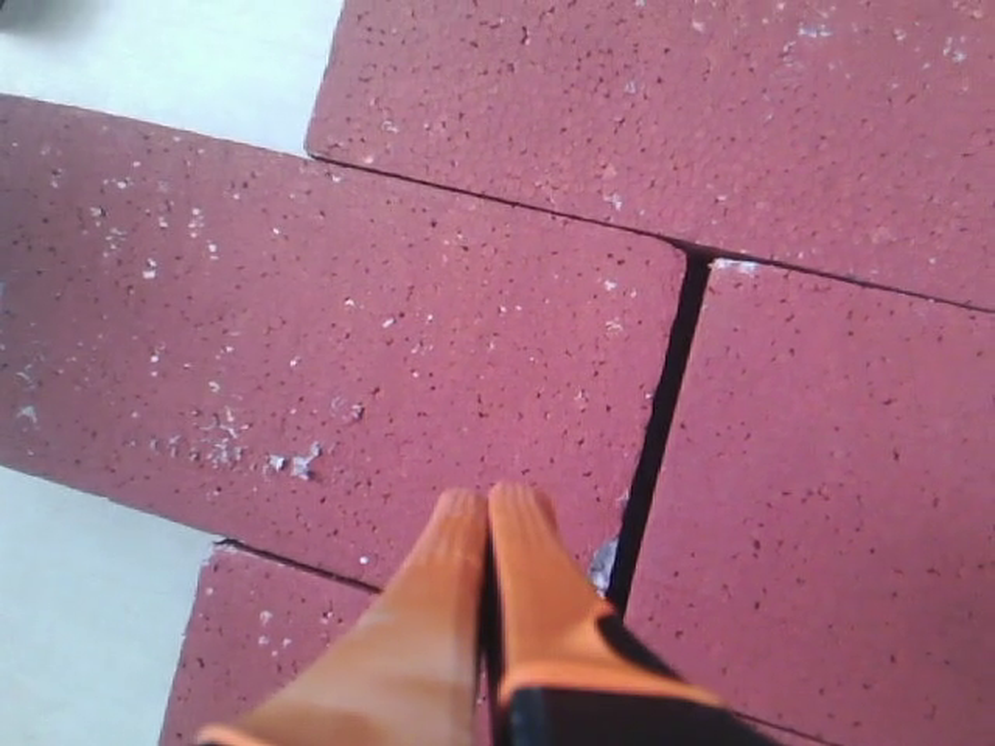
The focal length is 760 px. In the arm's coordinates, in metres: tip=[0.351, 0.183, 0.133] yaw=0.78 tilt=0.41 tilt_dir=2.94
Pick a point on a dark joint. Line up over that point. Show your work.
Dark joint: at (659, 412)
Spot straight below the gripper: (569, 446)
Error right in the image ≈ 0.025 m
Error up in the image ≈ 0.010 m
Image right, in the arm's axes = (cos(yaw), sin(yaw)) = (cos(0.78), sin(0.78)) = (0.711, 0.703)
Image up, in the arm's axes = (-sin(yaw), cos(yaw)) = (-0.703, 0.711)
Move = error right × image right + error up × image up = 0.025 × (0.711, 0.703) + 0.010 × (-0.703, 0.711) = (0.011, 0.025) m
Target = tip + move = (0.351, 0.183) + (0.011, 0.025) = (0.362, 0.208) m
Distance to move = √(0.011² + 0.025²) = 0.027 m
Lined up before moving (within 0.02 m)? 0.027 ≥ 0.02, so no
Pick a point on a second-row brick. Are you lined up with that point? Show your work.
Second-row brick: at (358, 327)
Spot straight below the gripper: (569, 446)
Error right in the image ≈ -0.065 m
Error up in the image ≈ 0.033 m
Image right, in the arm's axes = (cos(yaw), sin(yaw)) = (cos(0.78), sin(0.78)) = (0.711, 0.703)
Image up, in the arm's axes = (-sin(yaw), cos(yaw)) = (-0.703, 0.711)
Move = error right × image right + error up × image up = -0.065 × (0.711, 0.703) + 0.033 × (-0.703, 0.711) = (-0.069, -0.022) m
Target = tip + move = (0.351, 0.183) + (-0.069, -0.022) = (0.282, 0.161) m
Distance to move = √((-0.069)² + (-0.022)²) = 0.072 m
Lined up (within 0.02 m)? 0.072 ≥ 0.02, so no
